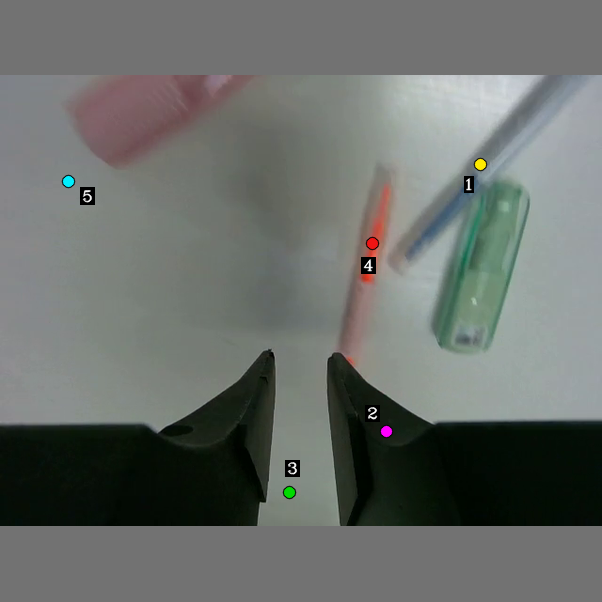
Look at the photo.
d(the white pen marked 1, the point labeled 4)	54mm
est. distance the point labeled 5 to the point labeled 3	262mm
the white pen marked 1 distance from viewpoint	148mm
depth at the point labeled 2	72mm
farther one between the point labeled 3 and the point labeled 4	the point labeled 3
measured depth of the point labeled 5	171mm
